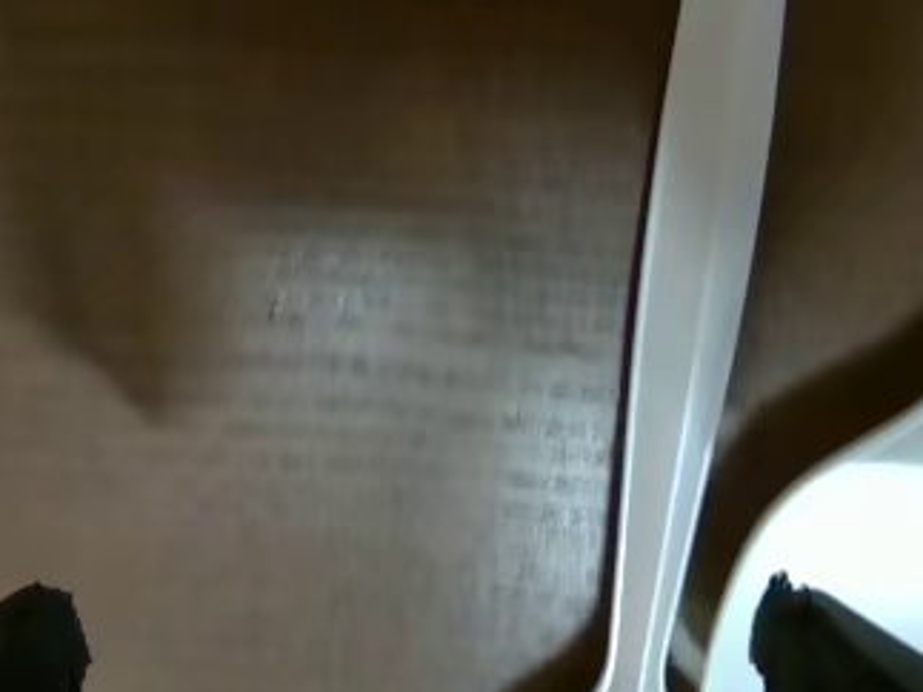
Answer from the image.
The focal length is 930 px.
jaw tip to the spoon near (907, 527) distance	2.4 inches
